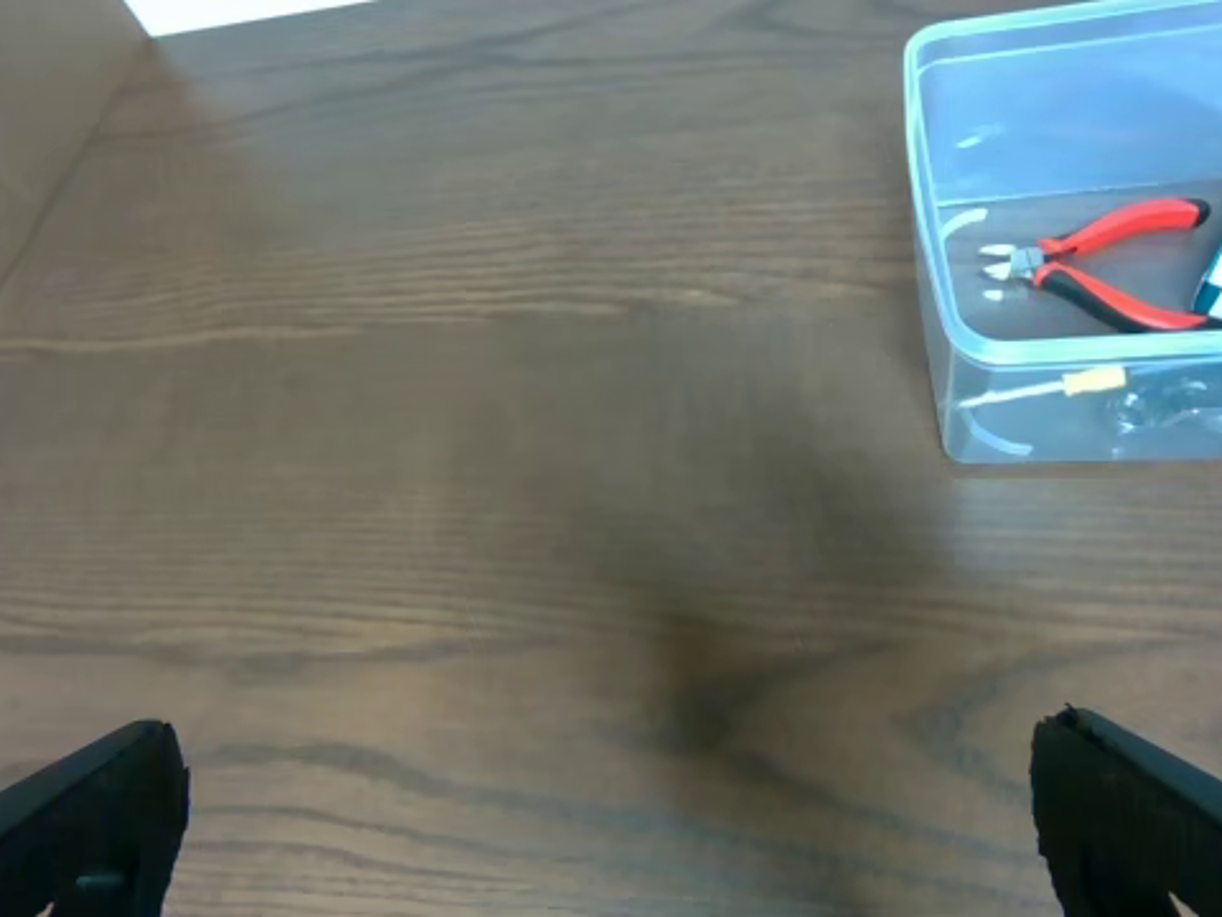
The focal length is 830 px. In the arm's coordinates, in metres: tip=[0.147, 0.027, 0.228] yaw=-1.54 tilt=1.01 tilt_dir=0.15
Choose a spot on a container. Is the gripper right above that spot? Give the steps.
Container: at (1095, 105)
Going straight down, the gripper lands at: (752, 892)
Error right in the picture ≈ 0.186 m
Error up in the picture ≈ 0.328 m
Picture right, in the arm's axes = (cos(yaw), sin(yaw)) = (cos(-1.54), sin(-1.54)) = (0.031, -1.000)
Picture up, in the arm's axes = (-sin(yaw), cos(yaw)) = (1.000, 0.031)
Move = error right × picture right + error up × picture up = 0.186 × (0.031, -1.000) + 0.328 × (1.000, 0.031) = (0.334, -0.176) m
New position = tip + move = (0.147, 0.027) + (0.334, -0.176) = (0.481, -0.149) m
Distance to move = √(0.334² + (-0.176)²) = 0.378 m
Lined up (within 0.02 m)? 0.378 ≥ 0.02, so no
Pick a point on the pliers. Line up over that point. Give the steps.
Pliers: at (1157, 215)
Going straight down, the gripper lands at: (752, 892)
Error right in the picture ≈ 0.213 m
Error up in the picture ≈ 0.288 m
Picture right, in the arm's axes = (cos(yaw), sin(yaw)) = (cos(-1.54), sin(-1.54)) = (0.031, -1.000)
Picture up, in the arm's axes = (-sin(yaw), cos(yaw)) = (1.000, 0.031)
Move = error right × picture right + error up × picture up = 0.213 × (0.031, -1.000) + 0.288 × (1.000, 0.031) = (0.295, -0.204) m
New position = tip + move = (0.147, 0.027) + (0.295, -0.204) = (0.442, -0.177) m
Distance to move = √(0.295² + (-0.204)²) = 0.359 m
Already lined up (within 0.02 m)? 0.359 ≥ 0.02, so no
